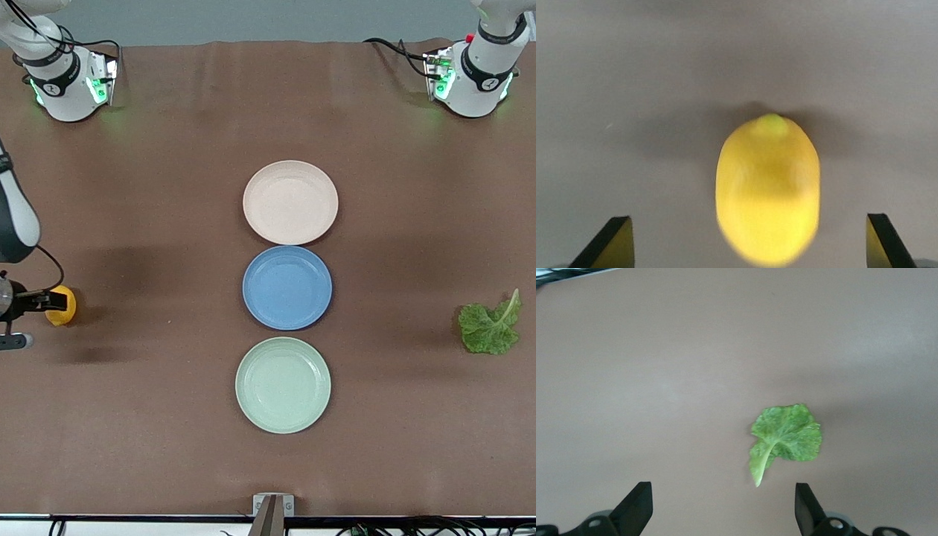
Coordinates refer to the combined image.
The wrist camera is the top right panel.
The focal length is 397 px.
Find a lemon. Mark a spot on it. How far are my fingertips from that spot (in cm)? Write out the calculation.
Where the fingertips would meet: at (749, 221), depth: about 16.4 cm
Lemon: at (768, 188), depth: about 20.1 cm
Forward = object depth - fingertip depth = 20.1 - 16.4 = 3.7 cm
Right of the fingertips: about 0.7 cm
Down from the fingertips: about -0.3 cm
Distance = sqrt(forward^2 + right^2 + down^2) = sqrt(3.7^2 + 0.7^2 + (-0.3)^2) = 3.8 cm
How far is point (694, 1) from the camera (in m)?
0.23
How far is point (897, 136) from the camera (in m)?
0.25
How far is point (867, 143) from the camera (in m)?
0.25
